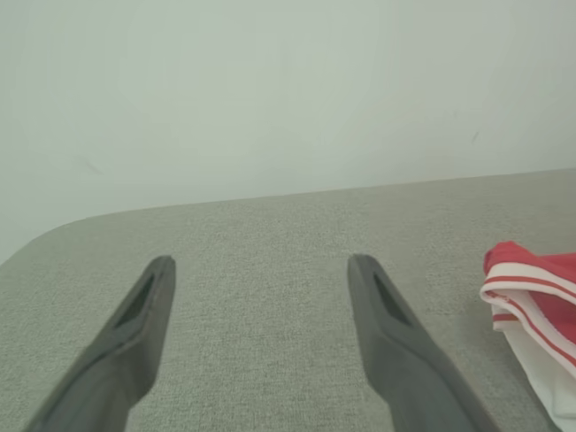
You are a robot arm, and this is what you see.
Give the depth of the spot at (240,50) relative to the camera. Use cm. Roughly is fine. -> 62 centimeters
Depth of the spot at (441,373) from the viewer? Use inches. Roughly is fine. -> 3 inches
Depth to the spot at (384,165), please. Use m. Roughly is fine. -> 0.69 meters
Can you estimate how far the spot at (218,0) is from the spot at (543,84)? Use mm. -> 471 millimeters
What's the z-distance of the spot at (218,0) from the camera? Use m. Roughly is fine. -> 0.59 meters
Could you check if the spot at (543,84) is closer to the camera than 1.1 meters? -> yes
